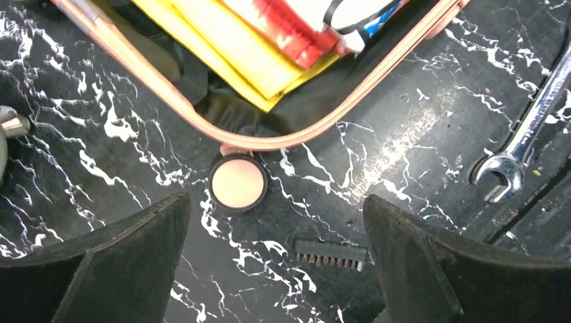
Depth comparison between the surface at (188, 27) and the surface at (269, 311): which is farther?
surface at (269, 311)
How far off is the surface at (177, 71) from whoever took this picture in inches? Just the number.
9.6
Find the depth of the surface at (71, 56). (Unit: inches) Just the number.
12.7
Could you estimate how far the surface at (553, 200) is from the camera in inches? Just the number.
11.9
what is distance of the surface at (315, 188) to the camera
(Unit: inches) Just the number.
12.3
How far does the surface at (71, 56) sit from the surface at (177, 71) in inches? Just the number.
6.8
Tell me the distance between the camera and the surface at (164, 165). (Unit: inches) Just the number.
12.7
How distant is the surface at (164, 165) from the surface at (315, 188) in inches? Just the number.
6.6
